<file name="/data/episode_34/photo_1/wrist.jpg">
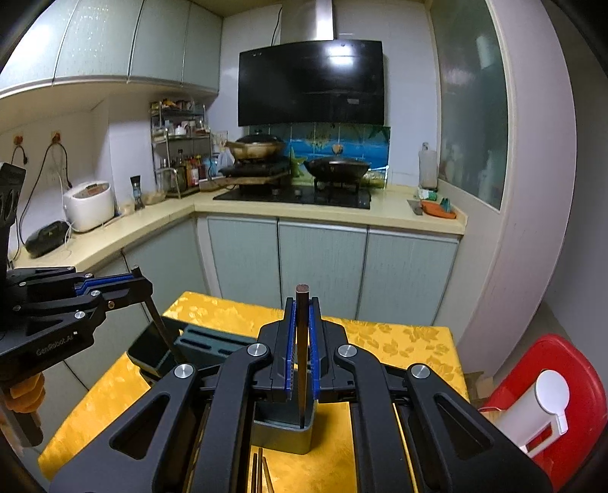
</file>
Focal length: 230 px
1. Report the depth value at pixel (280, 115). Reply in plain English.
Estimated at 115.5cm.
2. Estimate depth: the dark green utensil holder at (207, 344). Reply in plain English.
I'd say 21.9cm.
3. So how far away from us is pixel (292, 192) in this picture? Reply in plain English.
It's roughly 115.2cm from the lens.
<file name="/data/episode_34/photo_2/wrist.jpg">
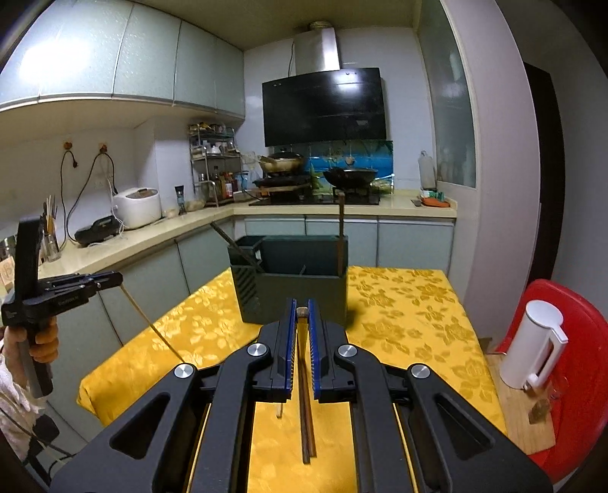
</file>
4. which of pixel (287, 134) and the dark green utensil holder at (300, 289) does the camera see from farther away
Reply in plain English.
It would be pixel (287, 134).
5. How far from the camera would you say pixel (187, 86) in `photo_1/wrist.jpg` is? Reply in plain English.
The camera is 100.1cm from pixel (187, 86) in `photo_1/wrist.jpg`.
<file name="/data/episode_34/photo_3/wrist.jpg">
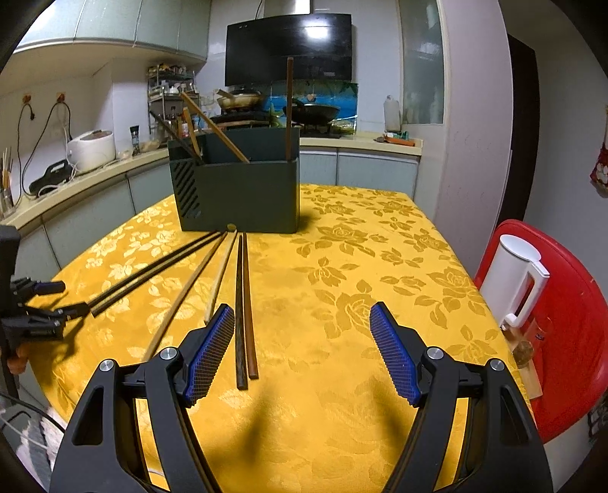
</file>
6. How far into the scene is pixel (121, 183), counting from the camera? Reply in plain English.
Looks like 70.2cm.
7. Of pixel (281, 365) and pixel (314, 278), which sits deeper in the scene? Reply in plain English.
pixel (314, 278)
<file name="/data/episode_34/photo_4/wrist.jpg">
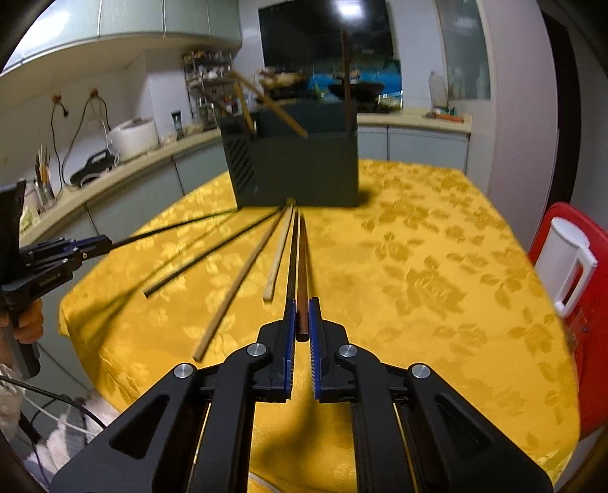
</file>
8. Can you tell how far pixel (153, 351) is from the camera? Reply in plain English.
The camera is 16.5cm from pixel (153, 351).
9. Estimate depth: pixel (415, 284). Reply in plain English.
The camera is 20.4cm from pixel (415, 284).
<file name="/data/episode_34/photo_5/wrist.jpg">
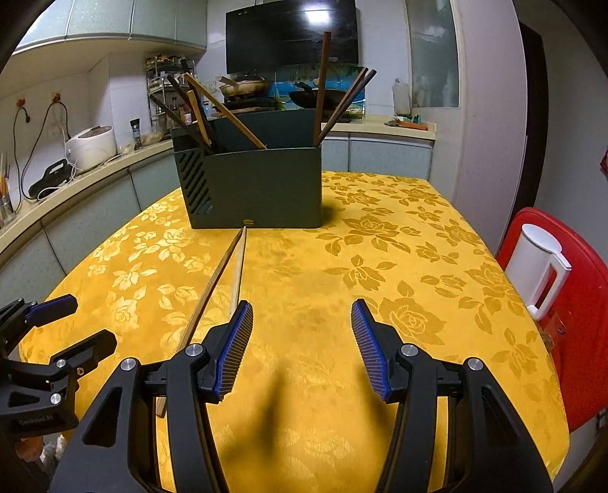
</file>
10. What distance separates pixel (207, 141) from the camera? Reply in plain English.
27.0cm, roughly.
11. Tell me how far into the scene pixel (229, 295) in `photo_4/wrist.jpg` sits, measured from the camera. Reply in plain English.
Maybe 21.7cm.
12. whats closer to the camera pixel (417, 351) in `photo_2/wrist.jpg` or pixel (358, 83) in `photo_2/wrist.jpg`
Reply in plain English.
It's pixel (417, 351) in `photo_2/wrist.jpg`.
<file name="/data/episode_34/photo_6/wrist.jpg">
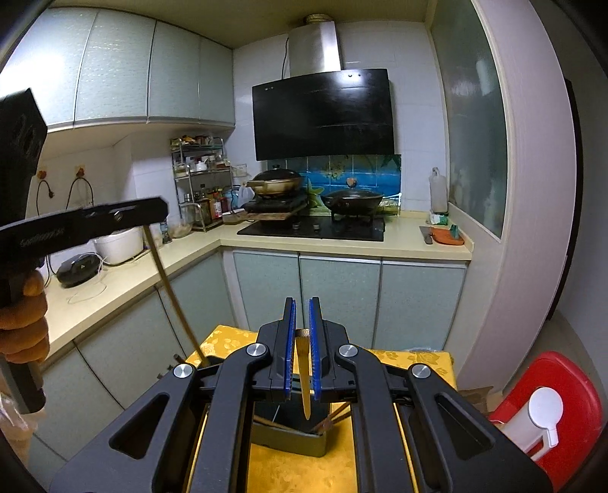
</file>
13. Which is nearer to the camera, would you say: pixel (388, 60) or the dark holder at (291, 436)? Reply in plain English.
The dark holder at (291, 436), I think.
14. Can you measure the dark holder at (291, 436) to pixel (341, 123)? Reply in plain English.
It comes to 134.1cm.
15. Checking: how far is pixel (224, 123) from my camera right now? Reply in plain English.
138.5cm from the camera.
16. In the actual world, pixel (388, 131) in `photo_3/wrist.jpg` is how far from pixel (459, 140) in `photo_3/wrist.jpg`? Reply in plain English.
74.9cm
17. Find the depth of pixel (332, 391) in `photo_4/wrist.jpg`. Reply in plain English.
Close to 6.4cm.
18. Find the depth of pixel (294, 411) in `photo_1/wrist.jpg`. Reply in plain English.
Pixel (294, 411) in `photo_1/wrist.jpg` sits about 22.6cm away.
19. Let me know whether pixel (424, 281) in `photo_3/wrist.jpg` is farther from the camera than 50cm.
no
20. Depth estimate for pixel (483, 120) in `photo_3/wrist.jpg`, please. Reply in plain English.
About 55.3cm.
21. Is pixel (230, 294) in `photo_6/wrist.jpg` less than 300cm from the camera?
yes
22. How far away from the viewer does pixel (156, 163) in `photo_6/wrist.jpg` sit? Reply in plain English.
It's 111.7cm away.
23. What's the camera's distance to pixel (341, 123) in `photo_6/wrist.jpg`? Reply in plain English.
Looks like 115.4cm.
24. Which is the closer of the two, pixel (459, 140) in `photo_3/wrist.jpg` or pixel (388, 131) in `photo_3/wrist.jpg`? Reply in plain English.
Pixel (459, 140) in `photo_3/wrist.jpg` is nearer the lens.
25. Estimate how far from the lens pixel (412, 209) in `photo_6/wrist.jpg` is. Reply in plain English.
It's about 131.1cm away.
